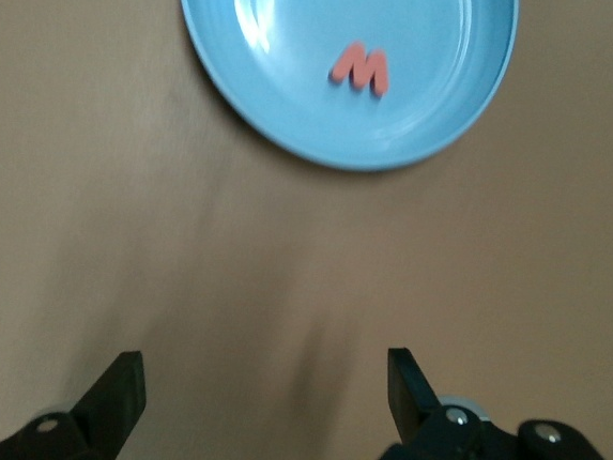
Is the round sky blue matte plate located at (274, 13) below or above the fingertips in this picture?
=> above
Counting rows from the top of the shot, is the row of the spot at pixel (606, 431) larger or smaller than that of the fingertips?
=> larger
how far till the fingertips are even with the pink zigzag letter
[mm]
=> 93
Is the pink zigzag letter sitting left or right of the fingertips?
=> right
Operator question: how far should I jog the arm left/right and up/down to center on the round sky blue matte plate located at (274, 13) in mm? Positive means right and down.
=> (+0, -160)
